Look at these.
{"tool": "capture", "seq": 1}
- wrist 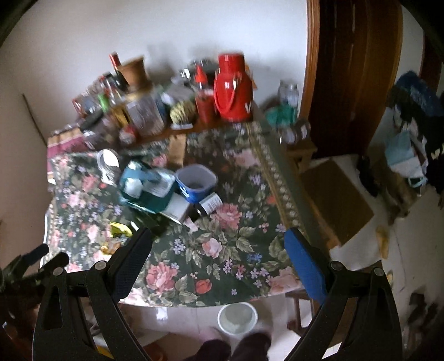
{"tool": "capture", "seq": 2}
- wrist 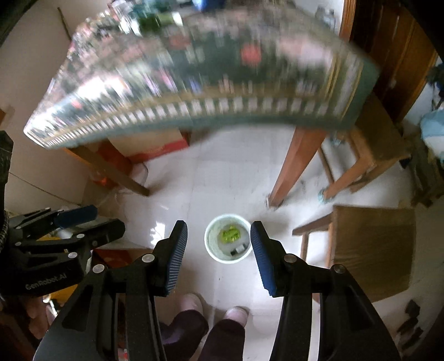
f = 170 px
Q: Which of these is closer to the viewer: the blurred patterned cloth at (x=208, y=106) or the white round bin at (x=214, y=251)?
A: blurred patterned cloth
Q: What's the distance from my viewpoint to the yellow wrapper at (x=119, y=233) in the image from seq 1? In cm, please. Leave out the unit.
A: 30.3
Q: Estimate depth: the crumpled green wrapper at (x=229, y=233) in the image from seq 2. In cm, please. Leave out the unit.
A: 74.2
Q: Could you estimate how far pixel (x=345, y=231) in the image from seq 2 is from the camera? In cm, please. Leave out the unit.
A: 28.3
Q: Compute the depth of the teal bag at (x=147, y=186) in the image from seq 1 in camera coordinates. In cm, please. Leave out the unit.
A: 30.9
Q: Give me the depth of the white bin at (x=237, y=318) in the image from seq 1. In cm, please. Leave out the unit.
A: 70.3
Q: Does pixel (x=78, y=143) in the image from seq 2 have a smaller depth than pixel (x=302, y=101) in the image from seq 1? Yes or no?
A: Yes
